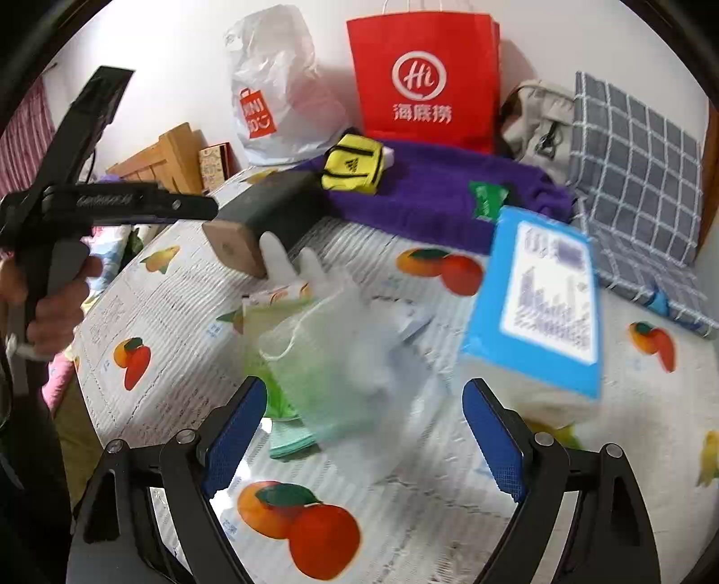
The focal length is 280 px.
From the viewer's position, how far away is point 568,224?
243mm

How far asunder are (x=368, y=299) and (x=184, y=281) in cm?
23.3

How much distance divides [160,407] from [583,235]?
40.2 cm

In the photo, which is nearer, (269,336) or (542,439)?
(542,439)

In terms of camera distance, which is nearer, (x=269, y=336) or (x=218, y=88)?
(x=269, y=336)

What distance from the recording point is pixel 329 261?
0.906ft

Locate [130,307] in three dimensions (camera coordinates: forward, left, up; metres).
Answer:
(0.274, 0.316, -0.002)

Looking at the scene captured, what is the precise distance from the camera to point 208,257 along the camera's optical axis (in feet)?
1.03

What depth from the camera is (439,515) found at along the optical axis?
124 millimetres

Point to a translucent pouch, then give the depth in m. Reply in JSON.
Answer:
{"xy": [333, 360], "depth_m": 0.149}

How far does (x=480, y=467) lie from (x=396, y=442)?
57mm

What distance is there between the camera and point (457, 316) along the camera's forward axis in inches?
8.52

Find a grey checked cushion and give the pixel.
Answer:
(638, 162)

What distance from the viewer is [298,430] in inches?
6.04

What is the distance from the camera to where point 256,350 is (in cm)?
16.2

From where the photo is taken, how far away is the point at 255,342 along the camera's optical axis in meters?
0.17

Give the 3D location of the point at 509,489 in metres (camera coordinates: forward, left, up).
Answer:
(0.061, -0.043, -0.055)

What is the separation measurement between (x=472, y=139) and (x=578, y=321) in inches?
13.81

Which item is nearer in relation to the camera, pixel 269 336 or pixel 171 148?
pixel 269 336
